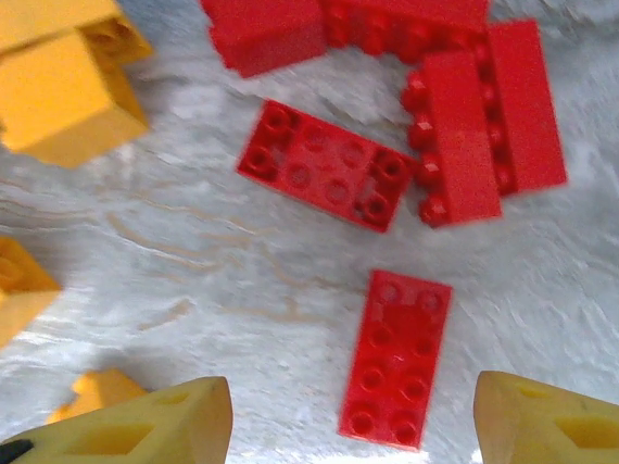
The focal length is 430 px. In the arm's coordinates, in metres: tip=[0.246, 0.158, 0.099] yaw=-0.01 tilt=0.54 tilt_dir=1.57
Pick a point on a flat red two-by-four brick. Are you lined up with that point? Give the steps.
Flat red two-by-four brick: at (393, 356)
Where the gripper would land: (354, 346)
Gap right in the picture: about 0.015 m
Gap up in the picture: about -0.004 m
Picture right, in the arm's axes = (cos(yaw), sin(yaw)) = (cos(-0.01), sin(-0.01)) = (1.000, -0.010)
Picture up, in the arm's axes = (-sin(yaw), cos(yaw)) = (0.010, 1.000)
Move = gap right * picture right + gap up * picture up = 0.015 * (1.000, -0.010) + (-0.004) * (0.010, 1.000) = (0.015, -0.004) m
Target = tip + move = (0.246, 0.158) + (0.015, -0.004) = (0.261, 0.154) m
Length of the move = sqrt(0.015^2 + (-0.004)^2) = 0.016 m
Lined up (within 0.02 m)? 0.016 < 0.02, so yes
